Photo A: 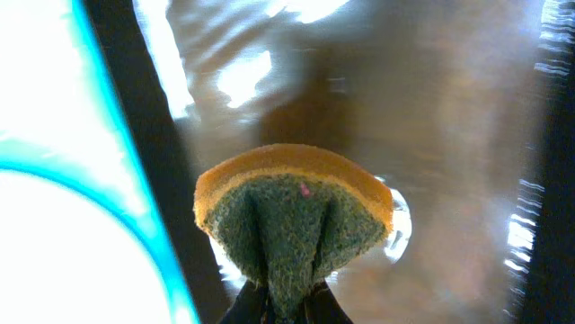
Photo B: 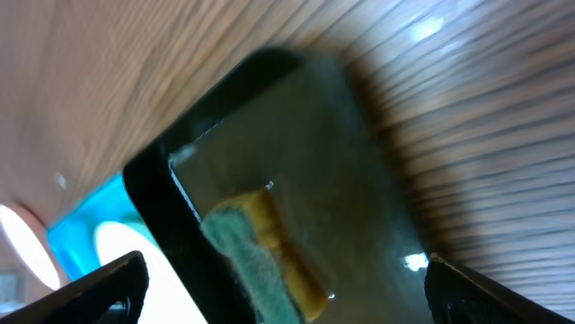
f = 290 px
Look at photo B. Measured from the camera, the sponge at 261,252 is 19.1cm away.
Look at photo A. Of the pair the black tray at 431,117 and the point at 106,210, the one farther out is the point at 106,210.
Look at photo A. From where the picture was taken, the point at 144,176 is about 15.9cm away.
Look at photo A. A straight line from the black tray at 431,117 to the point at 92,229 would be 20.0cm long.
